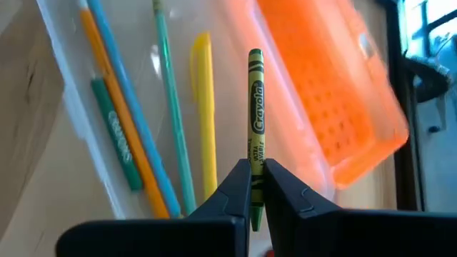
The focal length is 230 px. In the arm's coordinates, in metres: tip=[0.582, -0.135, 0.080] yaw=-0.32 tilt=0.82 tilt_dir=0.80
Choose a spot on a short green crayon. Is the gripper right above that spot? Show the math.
Short green crayon: at (116, 145)
Where the gripper would land: (209, 184)
Gap right in the image ≈ -0.063 m
Gap up in the image ≈ 0.019 m
Image right, in the arm's axes = (cos(yaw), sin(yaw)) = (cos(-0.32), sin(-0.32)) = (0.949, -0.315)
Image up, in the arm's axes = (-sin(yaw), cos(yaw)) = (0.315, 0.949)
Move = gap right × image right + gap up × image up = -0.063 × (0.949, -0.315) + 0.019 × (0.315, 0.949) = (-0.054, 0.038) m
Target = tip + move = (0.582, -0.135) + (-0.054, 0.038) = (0.528, -0.097) m
Distance to move = √((-0.054)² + 0.038²) = 0.066 m
Lined up (within 0.02 m)? 0.066 ≥ 0.02, so no
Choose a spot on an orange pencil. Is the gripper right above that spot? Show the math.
Orange pencil: at (120, 113)
Where the gripper would land: (209, 184)
Gap right in the image ≈ -0.065 m
Gap up in the image ≈ 0.040 m
Image right, in the arm's axes = (cos(yaw), sin(yaw)) = (cos(-0.32), sin(-0.32)) = (0.949, -0.315)
Image up, in the arm's axes = (-sin(yaw), cos(yaw)) = (0.315, 0.949)
Move = gap right × image right + gap up × image up = -0.065 × (0.949, -0.315) + 0.040 × (0.315, 0.949) = (-0.049, 0.058) m
Target = tip + move = (0.582, -0.135) + (-0.049, 0.058) = (0.533, -0.077) m
Distance to move = √((-0.049)² + 0.058²) = 0.076 m
Lined up (within 0.02 m)? 0.076 ≥ 0.02, so no
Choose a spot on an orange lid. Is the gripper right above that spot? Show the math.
Orange lid: at (325, 93)
Where the gripper would land: (209, 184)
Gap right in the image ≈ 0.106 m
Gap up in the image ≈ 0.089 m
Image right, in the arm's axes = (cos(yaw), sin(yaw)) = (cos(-0.32), sin(-0.32)) = (0.949, -0.315)
Image up, in the arm's axes = (-sin(yaw), cos(yaw)) = (0.315, 0.949)
Move = gap right × image right + gap up × image up = 0.106 × (0.949, -0.315) + 0.089 × (0.315, 0.949) = (0.129, 0.051) m
Target = tip + move = (0.582, -0.135) + (0.129, 0.051) = (0.711, -0.084) m
Distance to move = √(0.129² + 0.051²) = 0.139 m
Lined up (within 0.02 m)? 0.139 ≥ 0.02, so no
